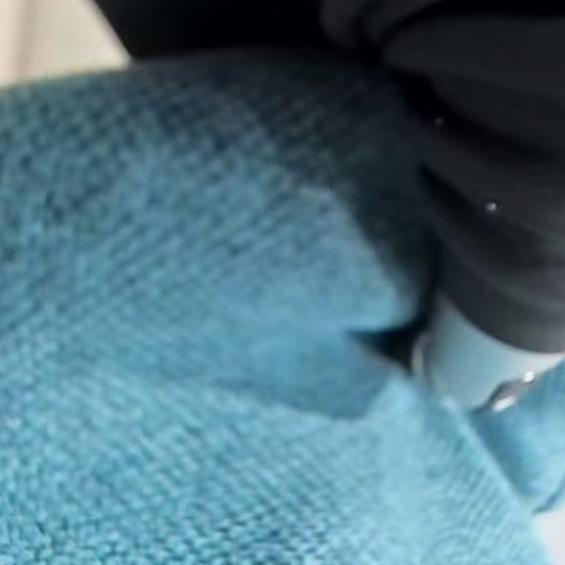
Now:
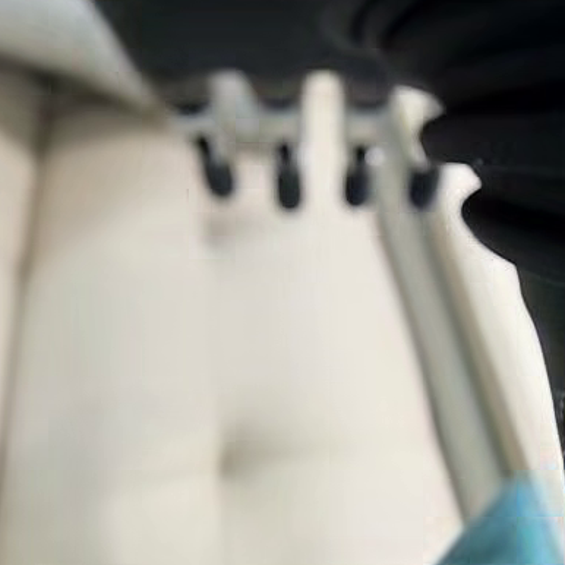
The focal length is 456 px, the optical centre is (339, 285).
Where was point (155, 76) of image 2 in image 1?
on the gripper
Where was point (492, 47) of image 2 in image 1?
on the gripper
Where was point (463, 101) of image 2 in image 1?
on the gripper
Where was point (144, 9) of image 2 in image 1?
on the gripper
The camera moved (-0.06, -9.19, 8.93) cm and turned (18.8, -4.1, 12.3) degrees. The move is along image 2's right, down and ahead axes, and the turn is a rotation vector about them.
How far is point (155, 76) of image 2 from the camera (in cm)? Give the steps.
Same point in image 1: it moves with the camera, so can't triangulate
Depth ≈ 8.8 cm
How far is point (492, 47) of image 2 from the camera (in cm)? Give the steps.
Same point in image 1: it moves with the camera, so can't triangulate
Depth ≈ 5.9 cm
